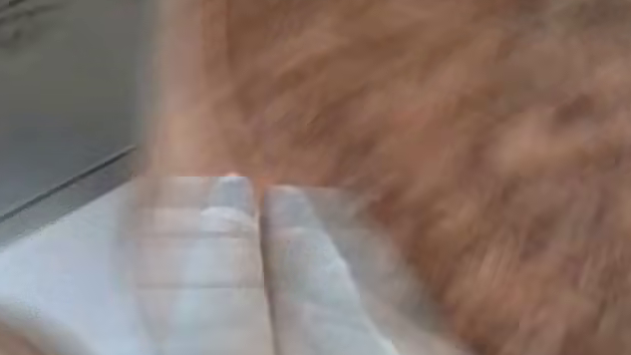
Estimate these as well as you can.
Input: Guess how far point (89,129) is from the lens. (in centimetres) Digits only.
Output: 56.2
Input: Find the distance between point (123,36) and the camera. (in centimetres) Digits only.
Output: 62.0
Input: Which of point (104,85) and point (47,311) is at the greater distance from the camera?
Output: point (104,85)
